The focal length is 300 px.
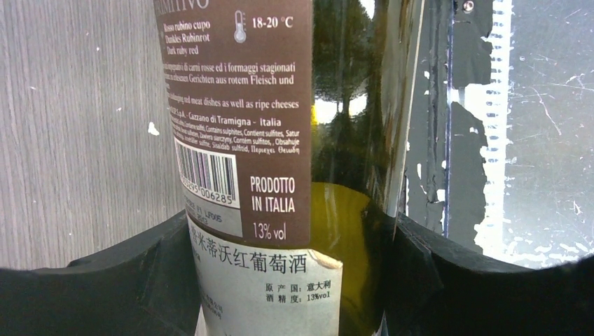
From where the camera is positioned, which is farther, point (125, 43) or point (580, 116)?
point (580, 116)

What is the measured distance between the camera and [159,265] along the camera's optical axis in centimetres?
8.6

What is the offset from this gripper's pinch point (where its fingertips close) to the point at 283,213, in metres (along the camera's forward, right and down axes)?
(-0.077, -0.001, -0.007)

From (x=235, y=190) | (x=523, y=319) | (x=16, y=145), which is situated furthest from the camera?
(x=16, y=145)

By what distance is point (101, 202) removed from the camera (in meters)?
0.224

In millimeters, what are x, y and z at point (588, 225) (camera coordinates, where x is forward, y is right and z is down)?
(327, 318, 60)

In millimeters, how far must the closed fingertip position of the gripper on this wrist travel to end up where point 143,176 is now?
140

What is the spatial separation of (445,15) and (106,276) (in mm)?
320

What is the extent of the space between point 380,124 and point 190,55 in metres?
0.047

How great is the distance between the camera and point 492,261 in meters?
0.076

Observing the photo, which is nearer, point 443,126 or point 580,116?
point 443,126

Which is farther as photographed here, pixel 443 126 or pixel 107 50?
pixel 443 126

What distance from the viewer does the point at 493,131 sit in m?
0.293

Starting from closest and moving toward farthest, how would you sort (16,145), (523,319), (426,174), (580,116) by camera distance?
(523,319) → (16,145) → (426,174) → (580,116)

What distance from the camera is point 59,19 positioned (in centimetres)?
21.0

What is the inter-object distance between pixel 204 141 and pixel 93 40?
0.687 feet

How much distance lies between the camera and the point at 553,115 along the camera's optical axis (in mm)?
307

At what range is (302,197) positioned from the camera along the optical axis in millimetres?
72

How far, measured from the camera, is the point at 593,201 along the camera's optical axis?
0.327m

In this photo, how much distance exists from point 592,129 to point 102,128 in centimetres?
46.8

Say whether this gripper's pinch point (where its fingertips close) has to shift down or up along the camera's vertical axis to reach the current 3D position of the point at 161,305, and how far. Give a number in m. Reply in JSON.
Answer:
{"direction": "down", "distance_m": 0.021}

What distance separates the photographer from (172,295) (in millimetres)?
95

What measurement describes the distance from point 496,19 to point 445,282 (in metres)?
0.316

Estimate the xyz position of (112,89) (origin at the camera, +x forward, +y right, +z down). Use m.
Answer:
(0.221, -0.136, -0.059)

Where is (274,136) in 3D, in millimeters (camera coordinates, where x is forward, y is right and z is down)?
(66, -5, -7)

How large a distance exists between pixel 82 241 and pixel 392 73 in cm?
24.8

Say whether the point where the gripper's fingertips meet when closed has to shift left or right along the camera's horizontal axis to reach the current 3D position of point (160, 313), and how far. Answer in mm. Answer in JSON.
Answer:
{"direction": "left", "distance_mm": 37}
